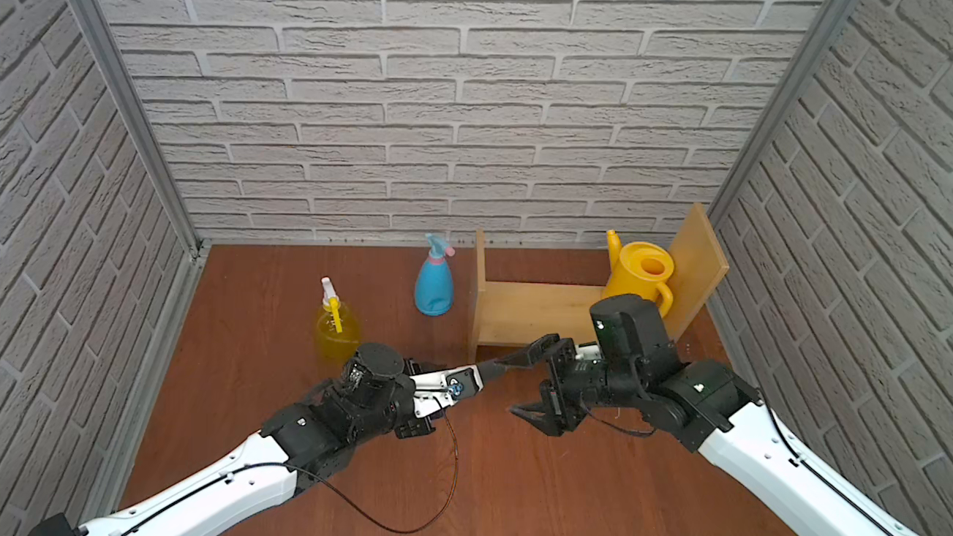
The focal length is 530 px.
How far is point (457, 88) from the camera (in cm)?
97.2
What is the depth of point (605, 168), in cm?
111.0
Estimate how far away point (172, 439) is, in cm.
92.7
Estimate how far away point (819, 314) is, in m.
0.891
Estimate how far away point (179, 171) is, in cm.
111.7
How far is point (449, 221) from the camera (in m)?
1.218
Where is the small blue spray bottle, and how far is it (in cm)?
(433, 289), 105.4 cm
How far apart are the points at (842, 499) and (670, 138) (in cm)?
79.8
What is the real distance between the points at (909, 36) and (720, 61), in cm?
25.3
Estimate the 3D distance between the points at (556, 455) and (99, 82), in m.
1.019
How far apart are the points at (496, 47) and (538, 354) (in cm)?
56.1
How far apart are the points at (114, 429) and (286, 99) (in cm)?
68.9
